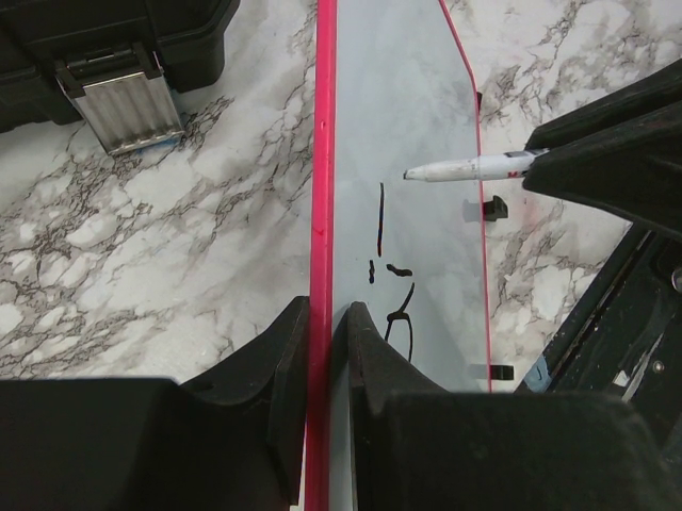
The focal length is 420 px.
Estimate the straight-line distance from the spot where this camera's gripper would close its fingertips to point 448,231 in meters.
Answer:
0.15

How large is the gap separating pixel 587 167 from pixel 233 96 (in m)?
0.33

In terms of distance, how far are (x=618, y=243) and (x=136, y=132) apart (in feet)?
1.57

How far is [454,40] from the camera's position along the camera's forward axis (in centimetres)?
33.8

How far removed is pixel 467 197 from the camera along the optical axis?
333 mm

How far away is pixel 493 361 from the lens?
388 mm

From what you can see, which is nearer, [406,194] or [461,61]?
[406,194]

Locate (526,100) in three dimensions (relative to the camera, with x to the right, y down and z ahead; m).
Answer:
(0.197, -0.172, 0.445)

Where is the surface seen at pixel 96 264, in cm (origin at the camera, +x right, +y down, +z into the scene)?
(-19.9, 0.3, 33.3)

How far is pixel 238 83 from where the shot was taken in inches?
15.08

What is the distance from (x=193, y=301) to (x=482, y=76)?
14.49 inches

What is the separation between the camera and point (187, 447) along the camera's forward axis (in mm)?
42

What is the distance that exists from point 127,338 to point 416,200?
25.4cm

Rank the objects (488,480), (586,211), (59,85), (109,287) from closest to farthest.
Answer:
(488,480), (59,85), (109,287), (586,211)

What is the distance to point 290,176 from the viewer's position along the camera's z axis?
14.87 inches

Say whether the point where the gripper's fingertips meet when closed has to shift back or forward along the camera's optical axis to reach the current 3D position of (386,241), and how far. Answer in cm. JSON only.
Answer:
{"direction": "forward", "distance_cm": 3.1}

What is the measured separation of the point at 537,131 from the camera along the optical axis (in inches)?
6.06

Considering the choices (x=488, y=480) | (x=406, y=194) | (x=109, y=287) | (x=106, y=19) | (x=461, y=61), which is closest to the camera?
(x=488, y=480)

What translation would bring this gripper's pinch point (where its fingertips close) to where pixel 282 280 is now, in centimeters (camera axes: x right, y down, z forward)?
(-4.6, -0.2, 21.1)

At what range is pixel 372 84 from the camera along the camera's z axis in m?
0.18

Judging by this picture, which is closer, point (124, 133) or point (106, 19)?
point (106, 19)

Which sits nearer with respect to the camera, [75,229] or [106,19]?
[106,19]

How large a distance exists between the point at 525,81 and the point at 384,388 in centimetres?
47.3

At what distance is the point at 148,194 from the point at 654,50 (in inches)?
23.24

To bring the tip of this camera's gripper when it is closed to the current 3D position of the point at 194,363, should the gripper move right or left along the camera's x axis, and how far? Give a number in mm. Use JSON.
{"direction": "left", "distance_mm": 114}

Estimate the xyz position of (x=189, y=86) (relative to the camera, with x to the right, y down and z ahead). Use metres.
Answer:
(-0.135, -0.152, 0.362)

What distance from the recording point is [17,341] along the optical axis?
313mm
